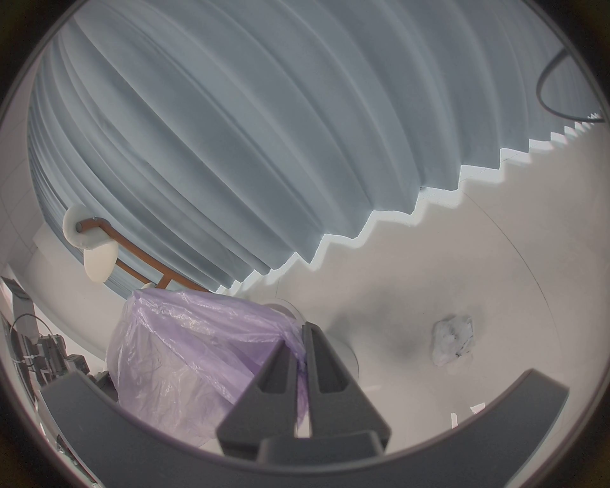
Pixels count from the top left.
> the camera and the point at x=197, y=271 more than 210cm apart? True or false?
false
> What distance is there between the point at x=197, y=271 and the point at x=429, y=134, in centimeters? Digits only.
122.7
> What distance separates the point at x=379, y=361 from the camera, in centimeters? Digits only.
30.9
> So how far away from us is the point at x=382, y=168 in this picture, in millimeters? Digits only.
408
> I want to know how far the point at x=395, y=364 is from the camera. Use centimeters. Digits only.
28.3
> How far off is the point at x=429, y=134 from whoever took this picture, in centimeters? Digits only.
32.4
